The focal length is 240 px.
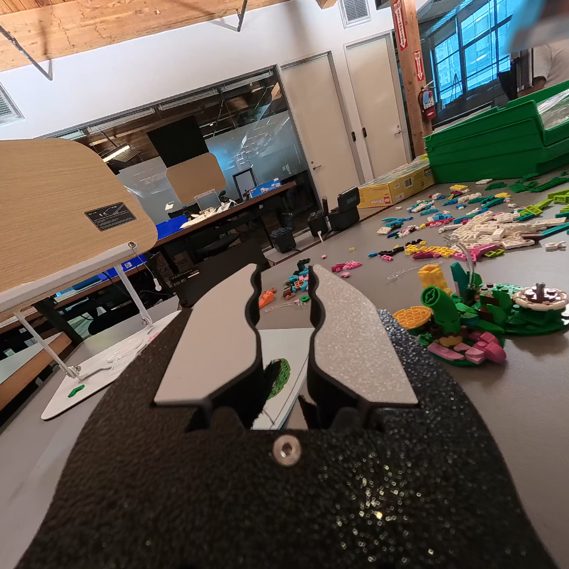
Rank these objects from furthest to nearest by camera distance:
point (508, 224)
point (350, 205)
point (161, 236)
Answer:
1. point (161, 236)
2. point (350, 205)
3. point (508, 224)

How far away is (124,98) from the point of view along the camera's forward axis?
3.027m

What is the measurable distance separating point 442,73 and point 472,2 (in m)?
0.866

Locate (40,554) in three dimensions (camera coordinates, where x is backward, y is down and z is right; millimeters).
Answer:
(-40, 45, -41)

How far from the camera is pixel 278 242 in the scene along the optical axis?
24.87 inches

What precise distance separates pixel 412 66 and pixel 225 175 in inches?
110.71

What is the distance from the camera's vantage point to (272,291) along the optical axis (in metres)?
0.421

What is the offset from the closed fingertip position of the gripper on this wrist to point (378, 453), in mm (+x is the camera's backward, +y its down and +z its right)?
(95, 44, 19)

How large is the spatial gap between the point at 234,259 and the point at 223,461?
0.630 m

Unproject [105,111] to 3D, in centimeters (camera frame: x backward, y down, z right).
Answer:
(-299.4, -216.5, -224.3)

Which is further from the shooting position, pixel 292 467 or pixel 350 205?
pixel 350 205

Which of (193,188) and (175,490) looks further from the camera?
(193,188)

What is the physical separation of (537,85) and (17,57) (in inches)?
185.35

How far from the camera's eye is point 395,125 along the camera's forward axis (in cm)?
453.7

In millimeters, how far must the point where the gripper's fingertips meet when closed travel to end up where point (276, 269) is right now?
396

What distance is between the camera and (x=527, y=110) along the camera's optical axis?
0.405m

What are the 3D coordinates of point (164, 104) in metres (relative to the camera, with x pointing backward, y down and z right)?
(-3.274, -2.465, -1.652)

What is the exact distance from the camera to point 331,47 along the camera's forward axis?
3.743 meters

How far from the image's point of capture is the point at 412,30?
2.776 metres

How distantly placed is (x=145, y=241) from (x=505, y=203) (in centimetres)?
63.3

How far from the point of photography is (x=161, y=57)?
10.010 feet

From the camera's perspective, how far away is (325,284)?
10.9 cm

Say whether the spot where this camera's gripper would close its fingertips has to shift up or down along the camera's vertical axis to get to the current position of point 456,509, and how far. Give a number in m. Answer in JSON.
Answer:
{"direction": "down", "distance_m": 0.049}

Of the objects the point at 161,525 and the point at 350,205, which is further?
the point at 350,205

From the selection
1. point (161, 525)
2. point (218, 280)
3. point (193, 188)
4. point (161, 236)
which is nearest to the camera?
point (161, 525)

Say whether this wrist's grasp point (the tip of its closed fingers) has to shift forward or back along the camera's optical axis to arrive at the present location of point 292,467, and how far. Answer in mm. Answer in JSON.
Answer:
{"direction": "back", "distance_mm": 97}

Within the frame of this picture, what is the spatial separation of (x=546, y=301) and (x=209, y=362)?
23.1 cm
